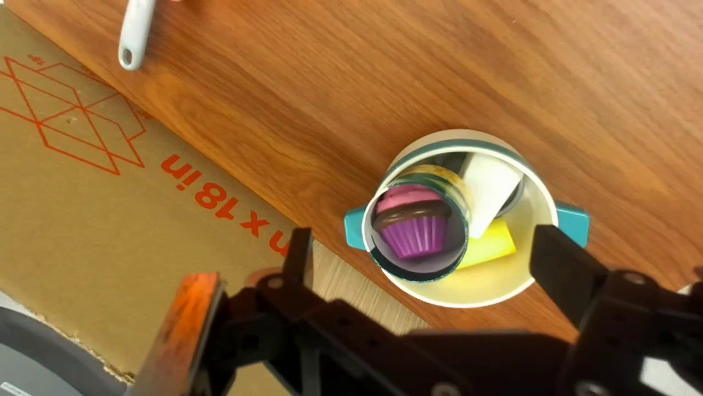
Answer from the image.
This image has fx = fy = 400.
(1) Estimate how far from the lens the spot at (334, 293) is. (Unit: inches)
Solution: Looking through the camera, the spot at (334, 293) is about 15.3 inches away.
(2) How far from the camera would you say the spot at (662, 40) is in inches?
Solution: The range from the camera to the spot at (662, 40) is 10.2 inches.
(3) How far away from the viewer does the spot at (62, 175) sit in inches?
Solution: The spot at (62, 175) is at a depth of 12.4 inches.
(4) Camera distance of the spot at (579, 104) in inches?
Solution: The spot at (579, 104) appears at a camera distance of 11.2 inches.
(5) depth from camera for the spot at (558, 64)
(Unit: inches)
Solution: The distance between the lens and the spot at (558, 64) is 11.0 inches.
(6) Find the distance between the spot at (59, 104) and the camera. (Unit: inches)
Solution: The estimated depth of the spot at (59, 104) from the camera is 13.7 inches.
